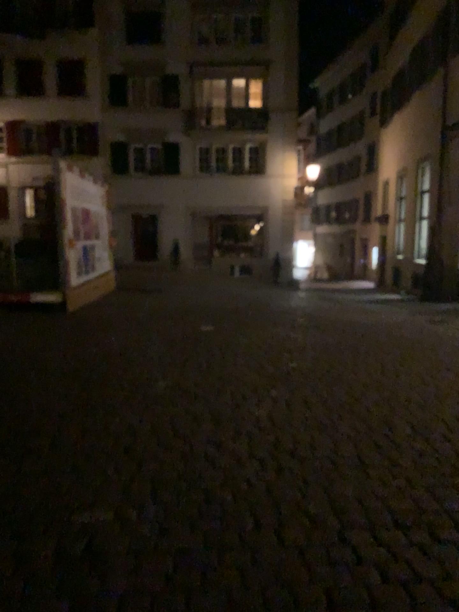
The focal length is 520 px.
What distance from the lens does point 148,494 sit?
2729 mm

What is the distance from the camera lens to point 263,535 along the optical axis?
238 cm

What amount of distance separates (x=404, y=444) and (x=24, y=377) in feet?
10.6

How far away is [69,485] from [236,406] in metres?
1.65

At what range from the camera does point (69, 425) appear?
3.61 m

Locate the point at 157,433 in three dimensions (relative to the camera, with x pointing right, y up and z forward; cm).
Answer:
(-49, -92, 355)

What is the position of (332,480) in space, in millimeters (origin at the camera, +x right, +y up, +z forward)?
(588, -1028, 2926)

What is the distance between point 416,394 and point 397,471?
61.7 inches

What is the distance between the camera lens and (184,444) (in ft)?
11.0

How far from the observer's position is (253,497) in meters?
2.72

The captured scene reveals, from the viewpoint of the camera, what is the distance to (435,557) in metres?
2.26

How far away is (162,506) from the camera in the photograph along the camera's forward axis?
262 cm

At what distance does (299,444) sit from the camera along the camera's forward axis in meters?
3.41

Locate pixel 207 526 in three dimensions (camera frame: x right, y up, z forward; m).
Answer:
(-0.10, -1.08, 2.45)

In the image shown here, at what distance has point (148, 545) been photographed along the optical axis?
2283mm
